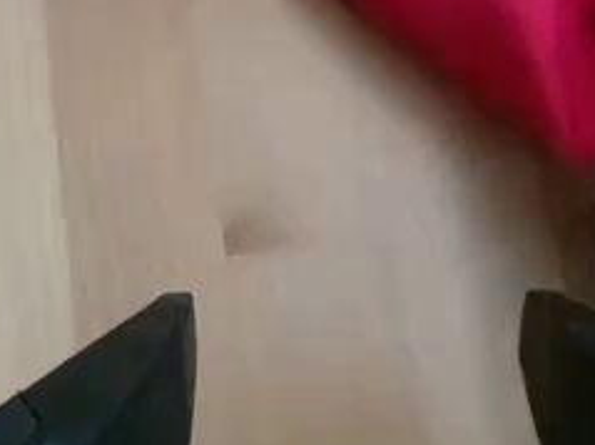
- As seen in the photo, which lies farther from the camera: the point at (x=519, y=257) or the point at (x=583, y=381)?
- The point at (x=519, y=257)
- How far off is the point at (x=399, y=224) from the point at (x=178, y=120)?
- 0.075 meters
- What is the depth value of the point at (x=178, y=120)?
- 0.248 meters
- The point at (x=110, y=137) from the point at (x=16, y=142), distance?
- 0.029 meters
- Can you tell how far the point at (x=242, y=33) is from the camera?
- 0.254 meters
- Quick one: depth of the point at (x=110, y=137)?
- 0.247 meters
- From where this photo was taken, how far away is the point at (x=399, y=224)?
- 0.240 meters
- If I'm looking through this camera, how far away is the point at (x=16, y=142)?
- 0.247 meters
